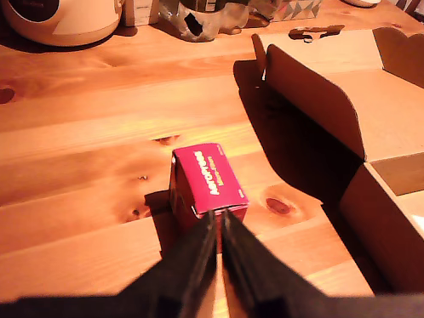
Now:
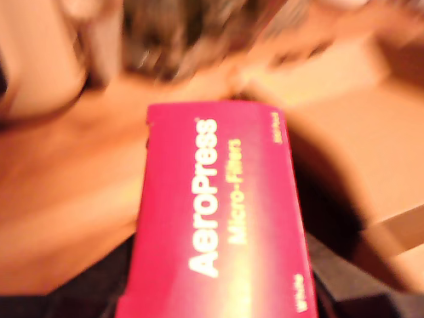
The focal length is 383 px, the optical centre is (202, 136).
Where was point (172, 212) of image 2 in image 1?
moved
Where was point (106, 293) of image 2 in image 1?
on the gripper
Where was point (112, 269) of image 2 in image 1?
on the gripper
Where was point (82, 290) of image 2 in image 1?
on the gripper
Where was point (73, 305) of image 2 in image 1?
on the gripper
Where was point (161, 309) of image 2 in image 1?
moved
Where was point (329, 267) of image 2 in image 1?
on the gripper
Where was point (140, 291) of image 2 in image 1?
on the gripper
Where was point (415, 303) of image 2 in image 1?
on the gripper
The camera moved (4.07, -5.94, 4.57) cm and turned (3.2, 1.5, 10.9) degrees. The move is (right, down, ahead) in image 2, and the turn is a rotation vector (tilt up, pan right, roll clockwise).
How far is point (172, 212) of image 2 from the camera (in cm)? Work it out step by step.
Same point in image 1: it moved, so can't triangulate
Depth by eye ≈ 8.7 cm
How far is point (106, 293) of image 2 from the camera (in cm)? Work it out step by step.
Same point in image 1: it moves with the camera, so can't triangulate
Depth by eye ≈ 7.8 cm
